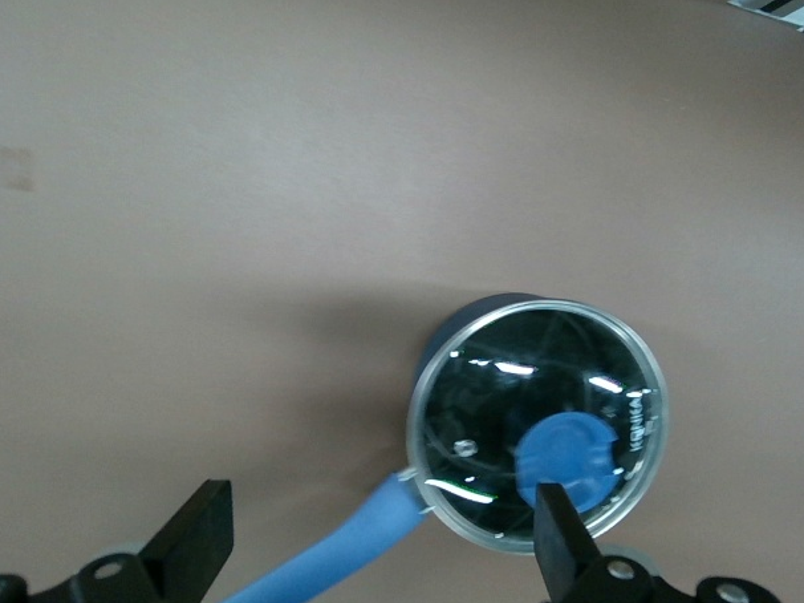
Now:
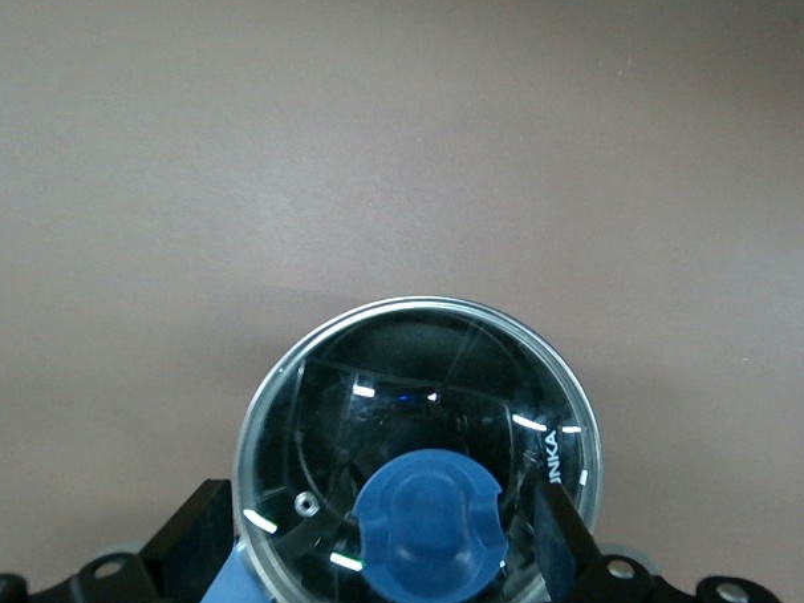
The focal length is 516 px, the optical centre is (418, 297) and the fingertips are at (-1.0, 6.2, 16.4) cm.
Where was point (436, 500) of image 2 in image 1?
[569, 444]
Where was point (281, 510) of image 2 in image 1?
[443, 452]
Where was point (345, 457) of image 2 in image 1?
[489, 414]
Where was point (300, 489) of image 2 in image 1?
[458, 437]
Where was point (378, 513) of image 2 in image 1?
[532, 453]
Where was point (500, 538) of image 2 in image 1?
[611, 469]
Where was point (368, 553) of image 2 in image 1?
[525, 479]
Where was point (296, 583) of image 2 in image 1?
[448, 503]
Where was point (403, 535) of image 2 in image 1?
[548, 468]
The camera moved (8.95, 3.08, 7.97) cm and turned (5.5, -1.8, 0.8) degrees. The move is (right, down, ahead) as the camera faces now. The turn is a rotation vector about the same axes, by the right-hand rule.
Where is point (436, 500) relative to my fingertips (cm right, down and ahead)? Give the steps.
Match in image 1: (569, 444)
Lens distortion: small
Corrected for the turn = (569, 444) rotated by (-5.5, 1.8, -0.8) degrees = (595, 499)
Parallax in x = 595 − 436 = 159 px
Pixels from centre = 595 − 418 = 177 px
Depth = (focal length × move right − pixels from centre × move ahead) ÷ parallax = (516 × 8.95 − 177 × 7.97) ÷ 159 = (4618.2 − 1410.69) ÷ 159 = 3207.51 ÷ 159 = 20.2 cm
Right of the camera = (x − centre x) × depth ÷ focal length = (436 − 418) × 20.2 ÷ 516 = 0.7 cm
Down from the camera = (y − centre y) × depth ÷ focal length = (500 − 297) × 20.2 ÷ 516 = 7.9 cm
From the fingertips = (right, down, depth) − fingertips = (0.7, 7.9, 20.2) − (-1.0, 6.2, 16.4) = (1.7, 1.7, 3.8) cm
Is that point where the fingertips would close? no
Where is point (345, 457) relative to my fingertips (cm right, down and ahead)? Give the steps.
Match in image 1: (489, 414)
Lens distortion: small
Corrected for the turn = (489, 414) rotated by (-5.5, 1.8, -0.8) degrees = (510, 467)
Parallax in x = 510 − 345 = 165 px
Pixels from centre = 510 − 418 = 92 px
Depth = (focal length × move right − pixels from centre × move ahead) ÷ parallax = (516 × 8.95 − 92 × 7.97) ÷ 165 = (4618.2 − 733.24) ÷ 165 = 3884.96 ÷ 165 = 23.5 cm
Right of the camera = (x − centre x) × depth ÷ focal length = (345 − 418) × 23.5 ÷ 516 = -3.3 cm
Down from the camera = (y − centre y) × depth ÷ focal length = (457 − 297) × 23.5 ÷ 516 = 7.3 cm
From the fingertips = (right, down, depth) − fingertips = (-3.3, 7.3, 23.5) − (-1.0, 6.2, 16.4) = (-2.3, 1.1, 7.1) cm
Is that point where the fingertips would close? no
